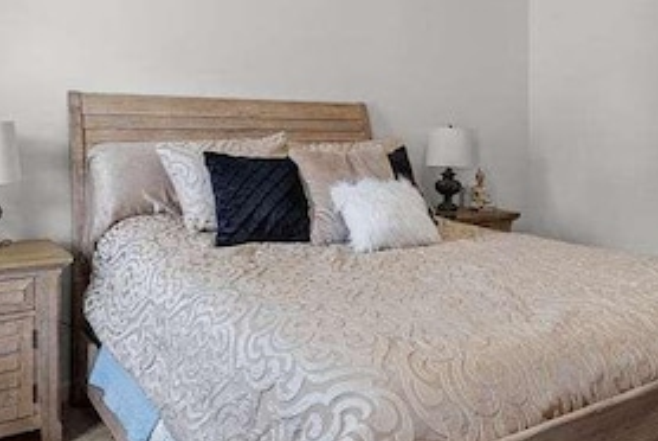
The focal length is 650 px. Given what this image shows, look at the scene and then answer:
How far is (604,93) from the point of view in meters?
4.19

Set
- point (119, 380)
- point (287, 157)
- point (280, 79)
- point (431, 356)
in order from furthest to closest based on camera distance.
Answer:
point (280, 79) → point (287, 157) → point (119, 380) → point (431, 356)

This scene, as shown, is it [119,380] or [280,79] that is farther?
[280,79]

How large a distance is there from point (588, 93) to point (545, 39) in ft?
1.74

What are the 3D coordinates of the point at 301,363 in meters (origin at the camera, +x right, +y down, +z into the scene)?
(-0.05, 0.28, 1.35)

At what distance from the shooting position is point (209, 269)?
2.08 m

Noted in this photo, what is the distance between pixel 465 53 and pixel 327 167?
1.94m

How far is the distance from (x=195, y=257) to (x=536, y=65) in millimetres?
3288

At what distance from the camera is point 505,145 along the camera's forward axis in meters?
4.56

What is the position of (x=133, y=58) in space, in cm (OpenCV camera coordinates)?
(-94, -80, 314)

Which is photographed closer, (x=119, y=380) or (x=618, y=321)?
(x=618, y=321)

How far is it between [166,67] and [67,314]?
125 cm

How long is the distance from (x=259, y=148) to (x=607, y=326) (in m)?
1.82

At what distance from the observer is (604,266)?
212 cm

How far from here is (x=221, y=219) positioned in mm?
2562

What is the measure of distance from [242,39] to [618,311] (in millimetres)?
2471

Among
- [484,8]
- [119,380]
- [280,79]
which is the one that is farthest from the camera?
[484,8]

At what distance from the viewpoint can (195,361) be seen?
1674 mm

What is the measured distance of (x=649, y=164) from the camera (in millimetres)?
4012

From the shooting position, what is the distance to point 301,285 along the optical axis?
1898 millimetres

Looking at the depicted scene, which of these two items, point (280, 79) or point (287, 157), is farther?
point (280, 79)

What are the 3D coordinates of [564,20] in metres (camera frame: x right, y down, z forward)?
(1.64, -1.39, 4.36)

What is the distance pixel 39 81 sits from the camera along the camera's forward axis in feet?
9.64
